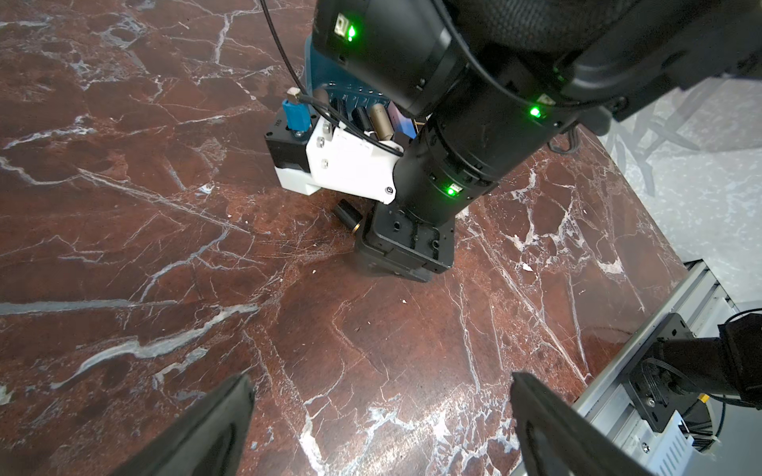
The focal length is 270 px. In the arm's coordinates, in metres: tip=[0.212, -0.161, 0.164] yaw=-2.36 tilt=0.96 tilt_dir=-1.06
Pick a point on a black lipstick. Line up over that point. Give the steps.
Black lipstick: pixel (348, 214)
Spot straight below the gripper: (313, 378)
Error right in the image ~ 0.018 m
Error up in the image ~ 0.141 m
Image right, in the arm's axes = (cos(yaw), sin(yaw)) = (cos(-2.36), sin(-2.36)) = (-0.710, -0.704)
Image up, in the arm's axes = (-sin(yaw), cos(yaw)) = (0.704, -0.710)
Move = error right * image right + error up * image up = 0.018 * (-0.710, -0.704) + 0.141 * (0.704, -0.710) = (0.086, -0.113) m
Goal = tip + move = (0.212, -0.161) + (0.086, -0.113) = (0.298, -0.274) m
Distance to move = sqrt(0.086**2 + (-0.113)**2) = 0.142 m
Lined up already (within 0.02 m)? 0.142 >= 0.02, so no
